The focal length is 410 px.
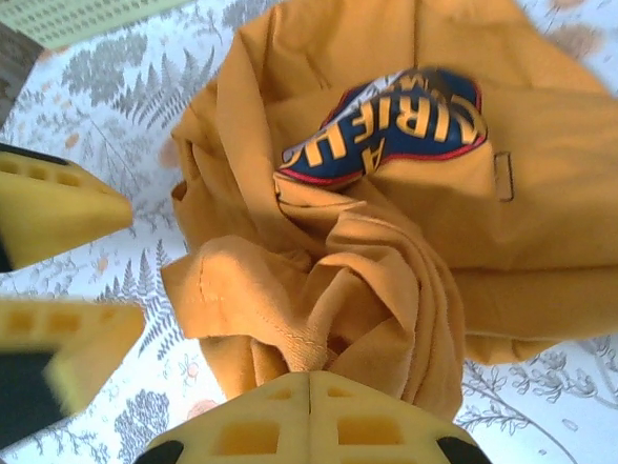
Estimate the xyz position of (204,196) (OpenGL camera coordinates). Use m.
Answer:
(-0.079, 0.027, -0.310)

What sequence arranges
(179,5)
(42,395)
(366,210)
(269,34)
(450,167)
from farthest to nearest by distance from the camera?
1. (179,5)
2. (269,34)
3. (450,167)
4. (366,210)
5. (42,395)

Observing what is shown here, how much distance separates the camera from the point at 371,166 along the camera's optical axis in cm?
23.0

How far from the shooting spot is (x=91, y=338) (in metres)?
0.128

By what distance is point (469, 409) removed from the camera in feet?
0.744

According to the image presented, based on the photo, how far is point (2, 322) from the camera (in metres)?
0.118

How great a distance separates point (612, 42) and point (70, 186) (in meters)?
0.324

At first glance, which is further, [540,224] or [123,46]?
[123,46]

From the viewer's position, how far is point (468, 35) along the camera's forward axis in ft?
0.992

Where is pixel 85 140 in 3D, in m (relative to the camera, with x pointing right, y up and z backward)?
(-0.260, 0.106, -0.471)

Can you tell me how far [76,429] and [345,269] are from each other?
330 mm

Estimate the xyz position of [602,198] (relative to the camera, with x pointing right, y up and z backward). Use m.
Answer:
(0.133, 0.015, -0.185)

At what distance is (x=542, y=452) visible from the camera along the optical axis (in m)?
0.208

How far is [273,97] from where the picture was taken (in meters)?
0.339

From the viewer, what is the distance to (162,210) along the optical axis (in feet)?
1.245

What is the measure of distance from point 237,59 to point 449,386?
0.861 feet

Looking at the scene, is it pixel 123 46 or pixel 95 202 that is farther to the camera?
pixel 123 46

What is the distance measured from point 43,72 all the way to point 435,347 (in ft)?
2.155

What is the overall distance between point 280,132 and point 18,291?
34.5cm

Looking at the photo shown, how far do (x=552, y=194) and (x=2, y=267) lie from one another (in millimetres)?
267

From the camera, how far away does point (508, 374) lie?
225 mm

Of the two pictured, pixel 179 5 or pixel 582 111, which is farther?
pixel 179 5

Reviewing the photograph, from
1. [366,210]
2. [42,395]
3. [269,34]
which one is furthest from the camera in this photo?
[269,34]
